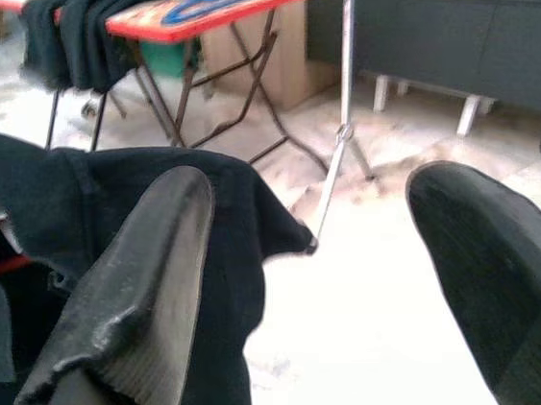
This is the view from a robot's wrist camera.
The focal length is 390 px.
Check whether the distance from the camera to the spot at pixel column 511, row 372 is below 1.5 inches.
No

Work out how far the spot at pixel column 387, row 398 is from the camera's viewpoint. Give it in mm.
Looks like 761 millimetres.

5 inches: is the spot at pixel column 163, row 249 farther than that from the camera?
No

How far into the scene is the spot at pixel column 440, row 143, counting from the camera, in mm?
I'd say 1423 millimetres.

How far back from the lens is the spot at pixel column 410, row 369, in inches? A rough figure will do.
I'd estimate 32 inches.

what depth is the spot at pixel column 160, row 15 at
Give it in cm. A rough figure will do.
The depth is 72 centimetres.

